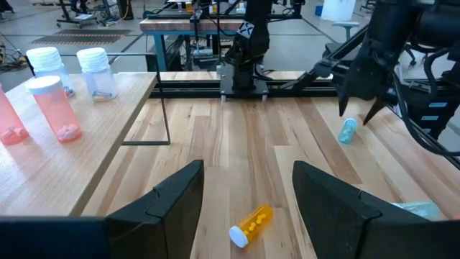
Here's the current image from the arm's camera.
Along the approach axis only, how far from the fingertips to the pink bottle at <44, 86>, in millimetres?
~113 mm
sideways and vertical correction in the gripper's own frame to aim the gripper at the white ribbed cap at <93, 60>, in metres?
0.182 m to the left and 0.041 m up
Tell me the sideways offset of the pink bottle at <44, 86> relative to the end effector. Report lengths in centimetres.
18.0 cm to the left
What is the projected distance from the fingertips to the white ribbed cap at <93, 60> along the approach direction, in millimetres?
~203 mm
